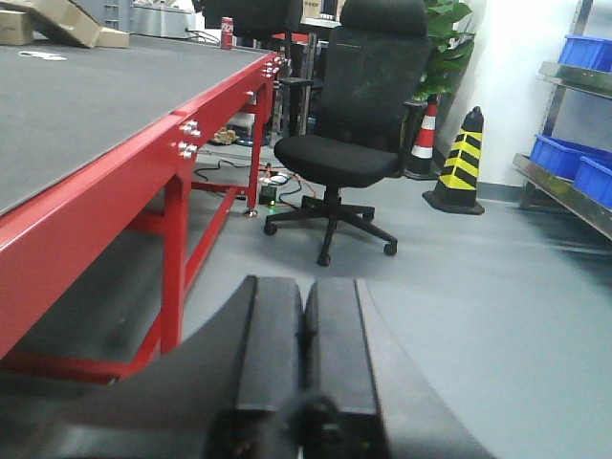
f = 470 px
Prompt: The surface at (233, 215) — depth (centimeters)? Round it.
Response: 245 centimeters

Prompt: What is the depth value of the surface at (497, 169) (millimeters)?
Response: 3057 millimeters

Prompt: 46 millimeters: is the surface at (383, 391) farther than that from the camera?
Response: yes

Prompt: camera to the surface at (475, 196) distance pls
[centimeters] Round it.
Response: 292 centimeters

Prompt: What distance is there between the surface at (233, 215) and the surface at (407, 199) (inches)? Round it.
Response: 50 inches

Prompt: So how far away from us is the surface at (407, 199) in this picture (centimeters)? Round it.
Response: 314 centimeters

